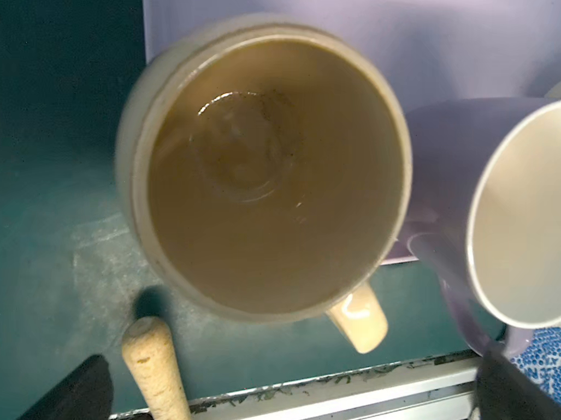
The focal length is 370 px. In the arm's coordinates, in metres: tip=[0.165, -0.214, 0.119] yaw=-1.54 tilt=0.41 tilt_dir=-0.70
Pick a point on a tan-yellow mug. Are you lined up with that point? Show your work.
Tan-yellow mug: at (263, 172)
Going straight down, the gripper lands at: (231, 222)
Offset right in the picture: about 0.015 m
Offset up in the picture: about 0.028 m
Picture right, in the arm's axes = (cos(yaw), sin(yaw)) = (cos(-1.54), sin(-1.54)) = (0.031, -1.000)
Picture up, in the arm's axes = (-sin(yaw), cos(yaw)) = (1.000, 0.031)
Move = offset right * picture right + offset up * picture up = 0.015 * (0.031, -1.000) + 0.028 * (1.000, 0.031) = (0.028, -0.014) m
Goal = tip + move = (0.165, -0.214) + (0.028, -0.014) = (0.193, -0.228) m
Length of the move = sqrt(0.028^2 + (-0.014)^2) = 0.031 m
Lined up (within 0.02 m)? 0.031 >= 0.02, so no
